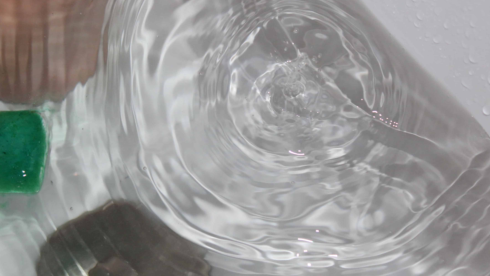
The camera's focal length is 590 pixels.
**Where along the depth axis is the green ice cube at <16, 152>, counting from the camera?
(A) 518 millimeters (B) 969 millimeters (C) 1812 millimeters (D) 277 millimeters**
(D) 277 millimeters

